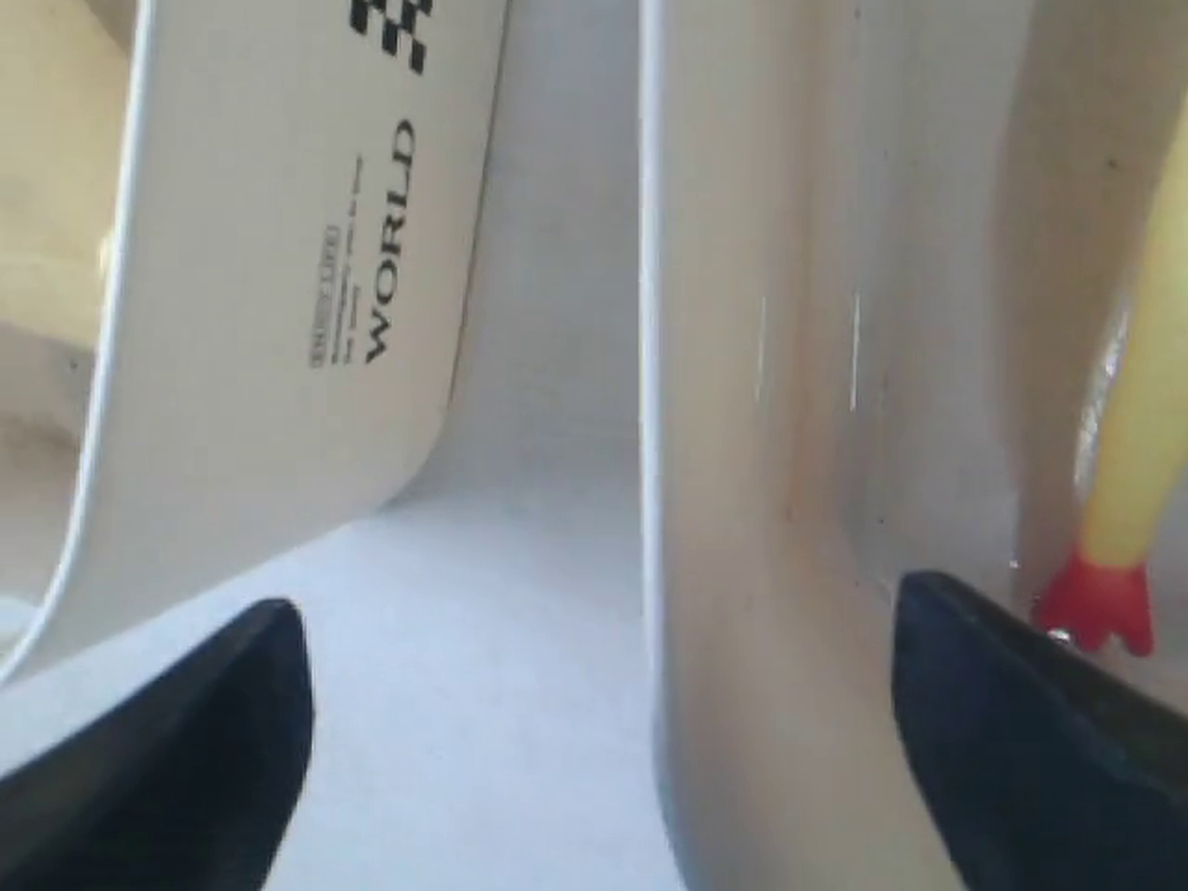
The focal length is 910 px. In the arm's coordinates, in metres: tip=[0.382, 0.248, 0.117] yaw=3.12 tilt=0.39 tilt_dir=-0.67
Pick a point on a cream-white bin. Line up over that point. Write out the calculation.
Cream-white bin: at (897, 190)
Spot straight below the gripper: (748, 471)
Error right in the picture ≈ 0.035 m
Error up in the picture ≈ 0.078 m
Picture right, in the arm's axes = (cos(yaw), sin(yaw)) = (cos(3.12), sin(3.12)) = (-1.000, 0.022)
Picture up, in the arm's axes = (-sin(yaw), cos(yaw)) = (-0.022, -1.000)
Move = error right × picture right + error up × picture up = 0.035 × (-1.000, 0.022) + 0.078 × (-0.022, -1.000) = (-0.037, -0.077) m
New position = tip + move = (0.382, 0.248) + (-0.037, -0.077) = (0.345, 0.171) m
Distance to move = √((-0.037)² + (-0.077)²) = 0.085 m
Lined up before the move (within 0.02 m)? 0.085 ≥ 0.02, so no
